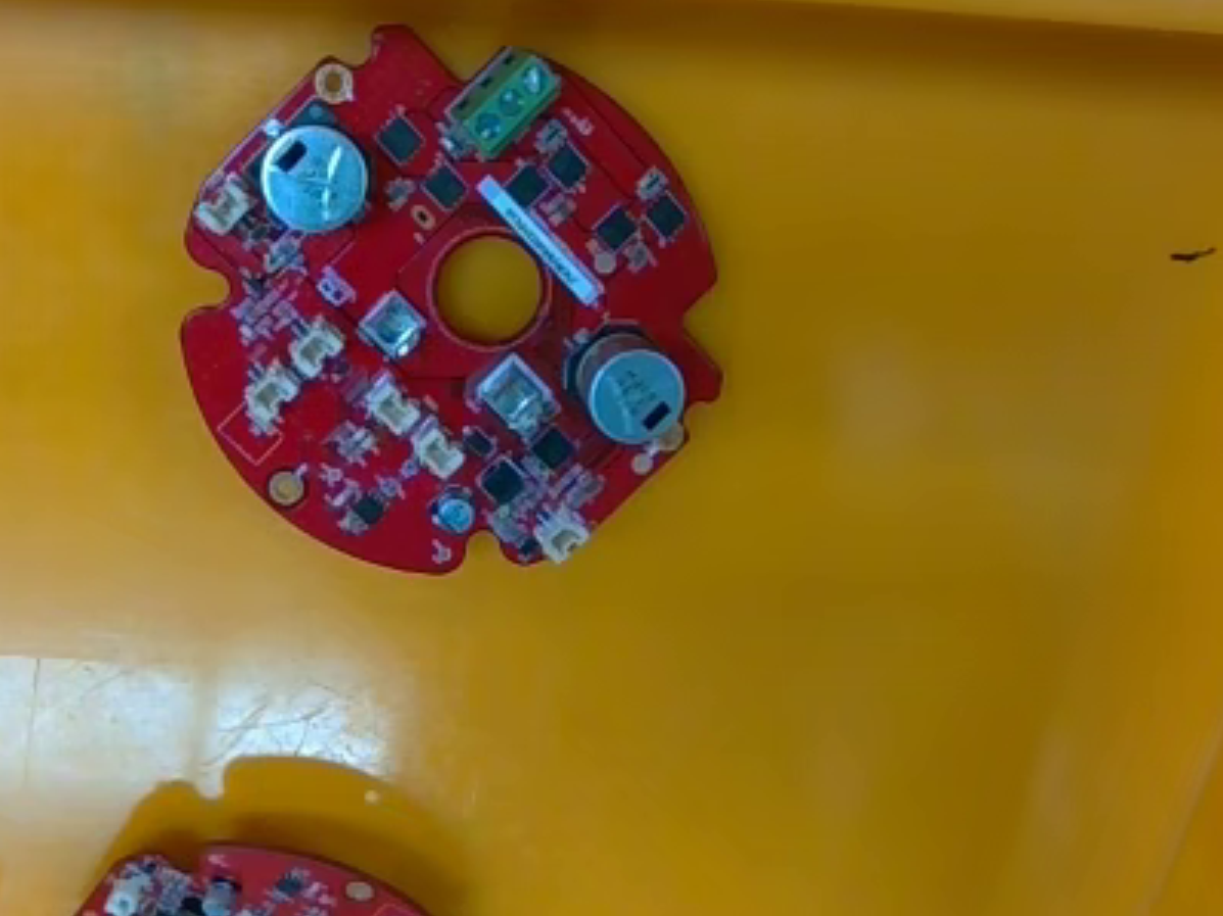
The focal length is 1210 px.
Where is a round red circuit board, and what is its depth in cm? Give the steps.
Pixel: (344, 384)
Edge pixels: (261, 121), (631, 492)
Size in pixels = √((631 − 261)² + (492 − 121)²) = 524 px
Physical size ≈ 9.2 cm
Distance = focal length × physical size ÷ size in pixels = 1210 × 9.2 ÷ 524 = 21.2 cm
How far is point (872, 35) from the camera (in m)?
0.198
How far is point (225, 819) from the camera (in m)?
0.268
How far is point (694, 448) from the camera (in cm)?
22.9
